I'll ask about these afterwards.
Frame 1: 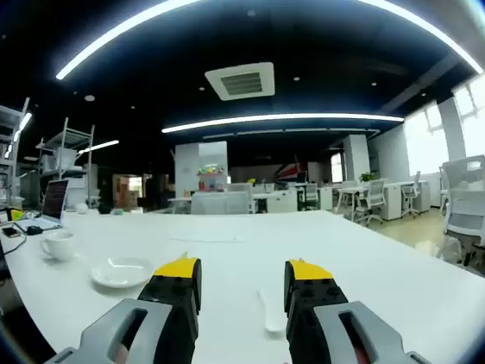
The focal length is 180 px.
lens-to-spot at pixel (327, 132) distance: 17.3 feet
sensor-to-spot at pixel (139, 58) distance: 5.8 feet
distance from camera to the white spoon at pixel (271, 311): 0.7 feet
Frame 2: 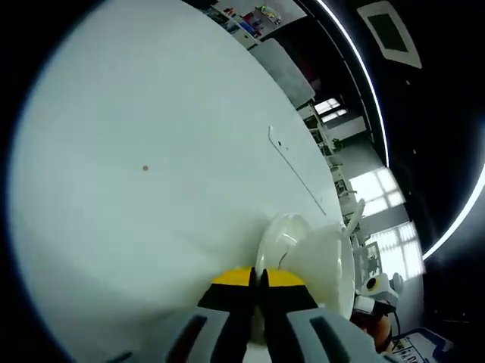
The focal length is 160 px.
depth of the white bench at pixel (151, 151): 0.3 feet
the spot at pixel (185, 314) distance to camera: 0.2 feet
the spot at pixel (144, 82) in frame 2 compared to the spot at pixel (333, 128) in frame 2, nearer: the spot at pixel (144, 82) in frame 2
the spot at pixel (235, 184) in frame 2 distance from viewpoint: 0.5 feet
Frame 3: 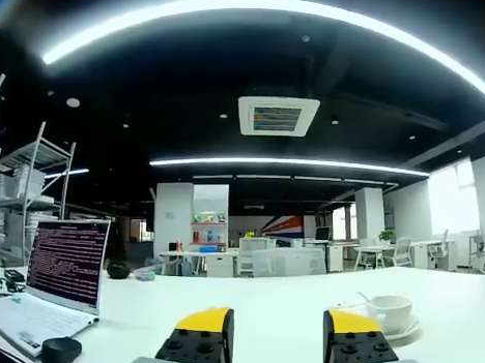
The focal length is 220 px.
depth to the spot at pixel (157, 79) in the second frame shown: 0.3 feet
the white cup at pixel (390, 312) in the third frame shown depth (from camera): 0.9 feet
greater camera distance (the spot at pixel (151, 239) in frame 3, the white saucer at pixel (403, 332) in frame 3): the spot at pixel (151, 239) in frame 3
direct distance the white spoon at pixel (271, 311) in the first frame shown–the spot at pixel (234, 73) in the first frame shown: 8.4 feet
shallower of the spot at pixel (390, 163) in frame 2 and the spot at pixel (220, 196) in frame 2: the spot at pixel (220, 196) in frame 2
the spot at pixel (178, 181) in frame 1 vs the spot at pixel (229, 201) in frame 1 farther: the spot at pixel (178, 181) in frame 1
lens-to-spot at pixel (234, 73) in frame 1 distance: 7.1 feet
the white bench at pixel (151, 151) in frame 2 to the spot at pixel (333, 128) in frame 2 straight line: 20.5 feet
